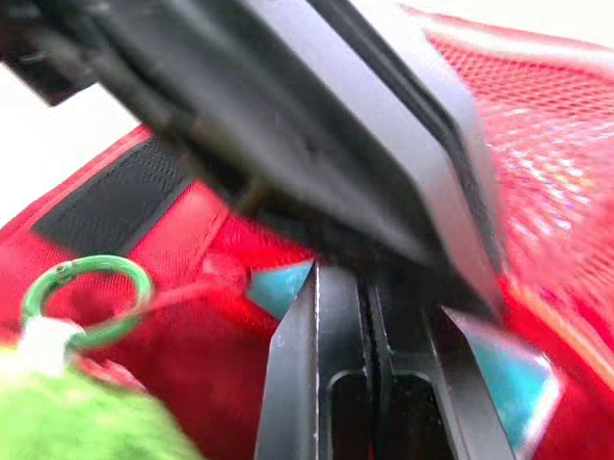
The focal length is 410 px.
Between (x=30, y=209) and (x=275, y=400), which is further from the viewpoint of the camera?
(x=30, y=209)

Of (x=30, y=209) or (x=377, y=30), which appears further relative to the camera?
(x=30, y=209)

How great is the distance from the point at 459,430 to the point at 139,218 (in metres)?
0.112

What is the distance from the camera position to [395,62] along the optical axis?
0.204 feet

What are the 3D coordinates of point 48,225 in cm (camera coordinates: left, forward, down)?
(8.3, 13.0, -0.1)

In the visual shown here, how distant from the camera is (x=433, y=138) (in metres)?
0.064

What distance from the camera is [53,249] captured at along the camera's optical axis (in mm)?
122

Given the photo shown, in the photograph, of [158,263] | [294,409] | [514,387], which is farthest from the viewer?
[158,263]

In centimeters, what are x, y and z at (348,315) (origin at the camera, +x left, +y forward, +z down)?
(-0.7, 6.5, 1.4)

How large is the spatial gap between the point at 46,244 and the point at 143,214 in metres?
0.030

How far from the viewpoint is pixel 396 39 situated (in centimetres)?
6.3

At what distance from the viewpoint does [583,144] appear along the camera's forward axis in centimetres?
13.4

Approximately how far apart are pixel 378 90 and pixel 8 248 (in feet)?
0.403

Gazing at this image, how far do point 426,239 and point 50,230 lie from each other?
121 millimetres

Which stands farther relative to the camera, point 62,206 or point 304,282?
point 62,206

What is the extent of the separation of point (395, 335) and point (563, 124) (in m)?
0.126

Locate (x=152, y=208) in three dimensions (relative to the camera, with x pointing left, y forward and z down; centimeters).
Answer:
(5.1, 13.5, -0.7)

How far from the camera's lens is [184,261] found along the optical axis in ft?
0.377

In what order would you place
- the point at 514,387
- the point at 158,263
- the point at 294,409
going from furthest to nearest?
the point at 158,263 > the point at 514,387 > the point at 294,409

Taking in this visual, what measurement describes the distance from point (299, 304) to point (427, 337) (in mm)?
21

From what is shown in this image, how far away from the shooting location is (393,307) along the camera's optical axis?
0.066 metres

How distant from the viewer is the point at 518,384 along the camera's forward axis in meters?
0.080

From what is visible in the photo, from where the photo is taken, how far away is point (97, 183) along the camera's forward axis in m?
0.146
